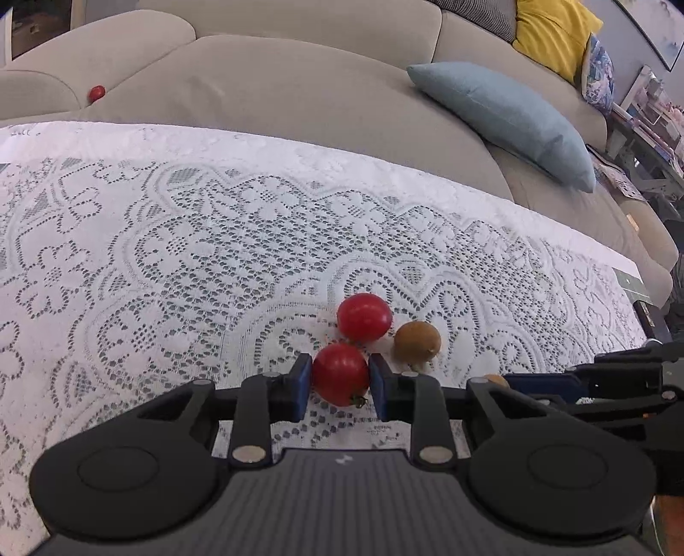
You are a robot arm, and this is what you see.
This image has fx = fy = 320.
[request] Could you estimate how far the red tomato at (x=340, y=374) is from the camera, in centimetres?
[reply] Estimated at 14.1 centimetres.
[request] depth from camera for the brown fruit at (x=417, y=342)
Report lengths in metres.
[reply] It's roughly 0.184 metres from the lens.
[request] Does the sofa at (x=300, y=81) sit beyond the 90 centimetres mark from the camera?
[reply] no
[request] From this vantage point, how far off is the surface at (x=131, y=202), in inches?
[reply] 8.3 inches, roughly.
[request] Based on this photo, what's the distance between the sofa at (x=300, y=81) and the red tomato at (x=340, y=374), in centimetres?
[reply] About 48.6 centimetres, straight-line.
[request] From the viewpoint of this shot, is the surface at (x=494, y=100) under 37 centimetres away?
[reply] no
